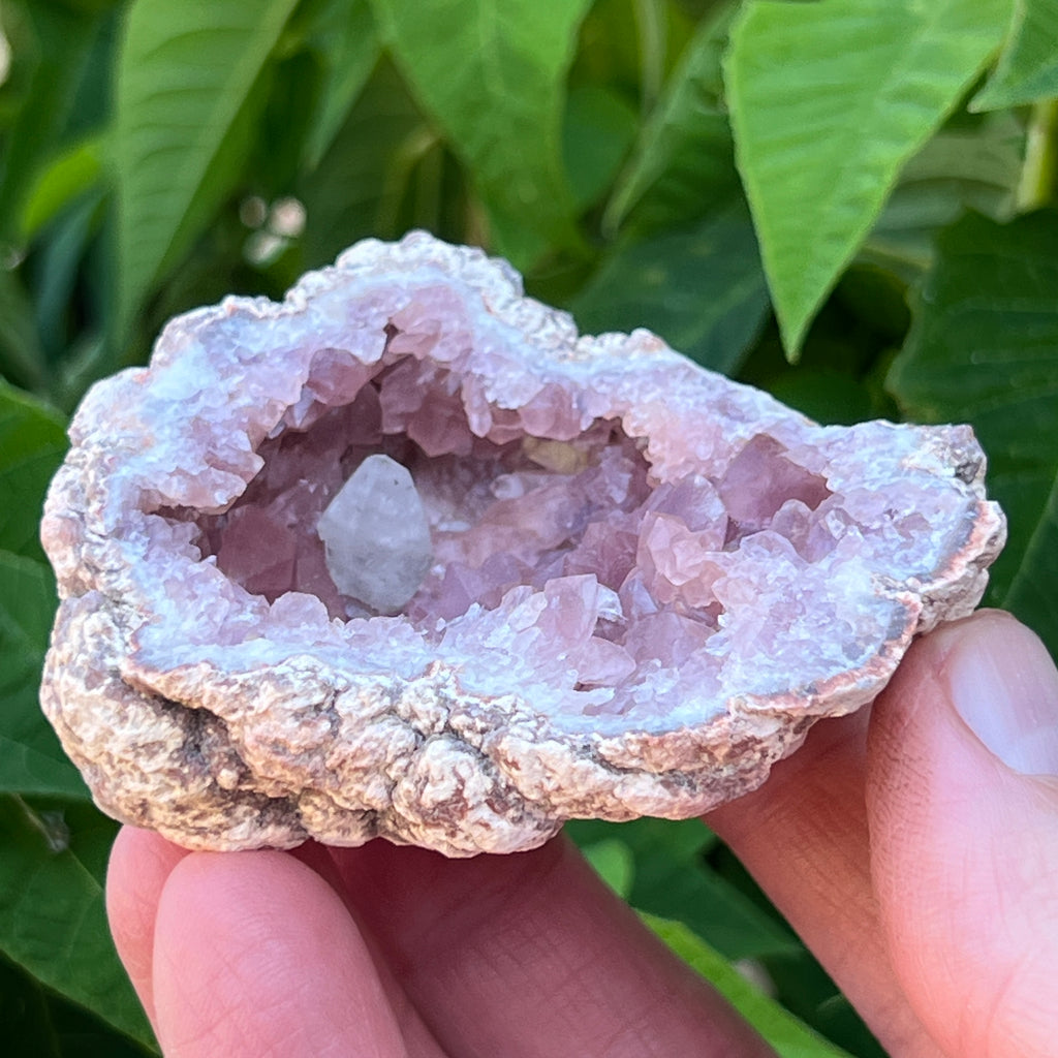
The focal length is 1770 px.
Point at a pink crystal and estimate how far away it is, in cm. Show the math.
Position in the image: (523, 588)
Opposite edges: (63, 581), (997, 552)
Apparent size = sqrt((997 - 63)^2 + (581 - 552)^2) = 934 px
Actual size ≈ 6.9 cm
Depth = focal length * actual size / apparent size = 1770 * 6.9 / 934 = 13.1 cm
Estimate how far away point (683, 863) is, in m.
0.181
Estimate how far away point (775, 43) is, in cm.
15.2
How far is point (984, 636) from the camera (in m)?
0.130
